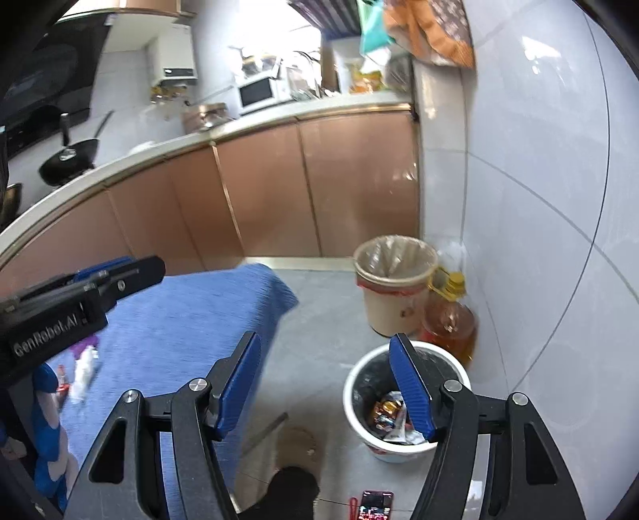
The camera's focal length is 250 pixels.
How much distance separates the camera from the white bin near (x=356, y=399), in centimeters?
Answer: 43.0 cm
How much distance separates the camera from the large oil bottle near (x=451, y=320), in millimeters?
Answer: 556 mm
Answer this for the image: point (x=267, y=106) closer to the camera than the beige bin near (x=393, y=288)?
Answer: No
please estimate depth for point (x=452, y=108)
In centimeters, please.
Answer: 53.5 cm
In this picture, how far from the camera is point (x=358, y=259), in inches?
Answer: 31.0 in
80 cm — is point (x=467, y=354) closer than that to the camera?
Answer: Yes
